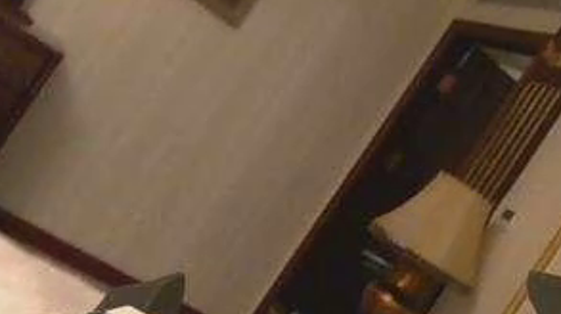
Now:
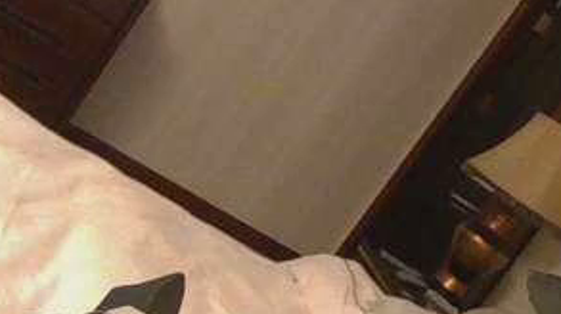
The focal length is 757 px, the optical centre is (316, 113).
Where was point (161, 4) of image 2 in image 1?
[68, 72]
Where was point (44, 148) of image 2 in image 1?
out of view
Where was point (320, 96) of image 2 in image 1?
[232, 159]
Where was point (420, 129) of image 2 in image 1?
[332, 189]
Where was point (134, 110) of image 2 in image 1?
[41, 178]
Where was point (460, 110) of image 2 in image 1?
[370, 169]
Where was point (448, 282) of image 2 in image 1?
out of view
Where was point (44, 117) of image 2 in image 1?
out of view
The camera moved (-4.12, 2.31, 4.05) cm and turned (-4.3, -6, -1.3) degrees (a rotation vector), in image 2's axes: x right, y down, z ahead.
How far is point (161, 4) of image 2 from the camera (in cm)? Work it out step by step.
Match in image 1: (68, 72)
Lens distortion: small
Corrected for the turn = (68, 72) rotated by (4.3, 6, 1.3) degrees = (153, 12)
Shift in x = 153 − 161 = -8 px, too small to triangulate
Estimated depth ≈ 331.4 cm
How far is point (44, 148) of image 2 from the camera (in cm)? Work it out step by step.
Match in image 1: out of view, so can't triangulate
Estimated depth ≈ 140.0 cm
